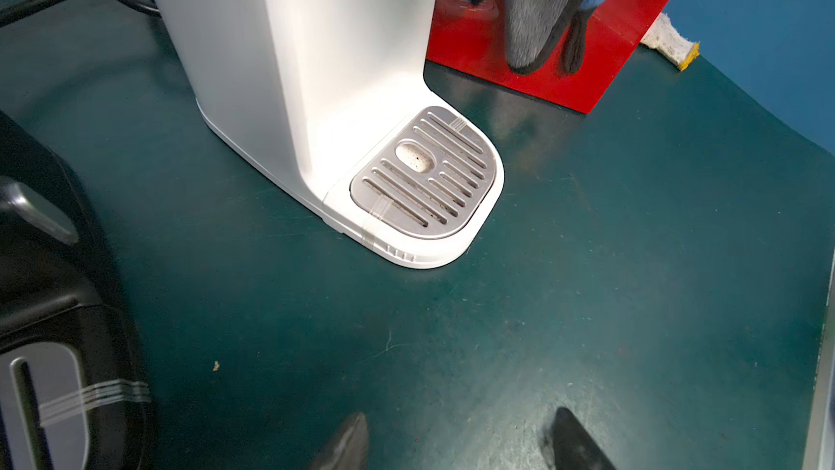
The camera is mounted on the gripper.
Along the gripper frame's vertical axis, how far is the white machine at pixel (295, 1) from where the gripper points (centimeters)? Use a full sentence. To bring the jaws onto the white machine at pixel (295, 1) vertically in the wrist view, the gripper should travel 9.8 cm up.
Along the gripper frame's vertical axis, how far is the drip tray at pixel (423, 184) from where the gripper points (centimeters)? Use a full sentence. To bring the jaws onto the drip tray vertically in the wrist view, the gripper should travel 1.3 cm up.
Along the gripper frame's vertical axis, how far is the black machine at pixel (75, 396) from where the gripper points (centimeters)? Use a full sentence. To bring the jaws onto the black machine at pixel (75, 396) vertically in the wrist view, the gripper should travel 2.3 cm down.
